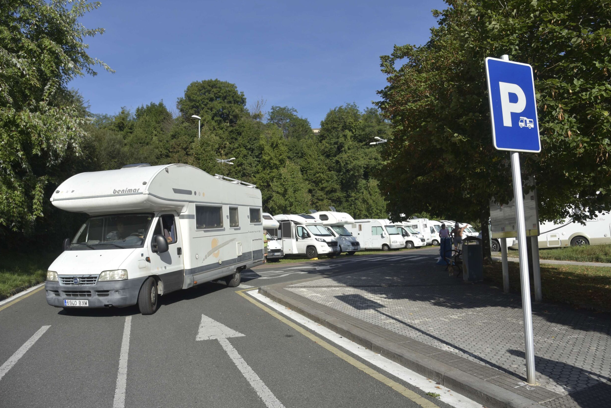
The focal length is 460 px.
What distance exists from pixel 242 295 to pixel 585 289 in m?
8.06

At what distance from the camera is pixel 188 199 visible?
35.6 feet

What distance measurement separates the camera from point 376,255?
89.3 ft

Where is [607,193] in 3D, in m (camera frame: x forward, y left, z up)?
(6.75, -4.43, 0.16)

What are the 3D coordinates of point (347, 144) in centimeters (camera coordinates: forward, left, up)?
(6050, -554, 783)

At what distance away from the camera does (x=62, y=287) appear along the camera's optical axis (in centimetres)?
889

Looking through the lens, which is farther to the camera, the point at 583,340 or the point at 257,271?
the point at 257,271

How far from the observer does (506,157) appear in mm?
7391

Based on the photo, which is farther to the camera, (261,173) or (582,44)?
(261,173)

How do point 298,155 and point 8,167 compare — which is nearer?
point 8,167

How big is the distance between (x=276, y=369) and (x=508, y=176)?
17.1 feet

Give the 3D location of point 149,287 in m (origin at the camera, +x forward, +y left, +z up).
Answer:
(9.26, 3.11, -1.67)

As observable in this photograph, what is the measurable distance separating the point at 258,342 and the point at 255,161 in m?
47.9

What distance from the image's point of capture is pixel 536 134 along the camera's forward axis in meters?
4.97

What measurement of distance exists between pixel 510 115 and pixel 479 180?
10.5 feet

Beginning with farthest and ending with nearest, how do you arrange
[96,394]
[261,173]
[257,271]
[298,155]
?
[298,155]
[261,173]
[257,271]
[96,394]

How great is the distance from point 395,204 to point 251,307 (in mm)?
6380

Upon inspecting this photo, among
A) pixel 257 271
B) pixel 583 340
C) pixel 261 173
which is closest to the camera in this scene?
pixel 583 340

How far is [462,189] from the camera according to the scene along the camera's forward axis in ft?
37.4

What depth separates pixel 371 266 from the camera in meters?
18.3

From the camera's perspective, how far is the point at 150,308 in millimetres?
9218

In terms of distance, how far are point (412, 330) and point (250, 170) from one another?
46920 millimetres

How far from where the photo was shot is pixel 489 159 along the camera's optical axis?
7732 mm
